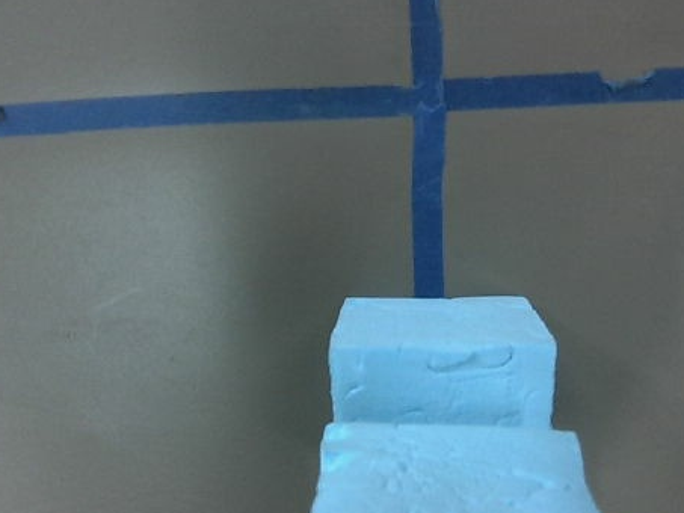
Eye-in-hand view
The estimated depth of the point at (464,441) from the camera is 16.0 centimeters.
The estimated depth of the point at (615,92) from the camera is 21.7 centimeters.
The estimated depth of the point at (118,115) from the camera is 23.3 centimeters.
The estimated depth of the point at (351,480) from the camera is 14.4 centimeters.
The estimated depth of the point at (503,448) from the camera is 15.6 centimeters.
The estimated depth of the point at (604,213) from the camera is 22.3 centimeters.
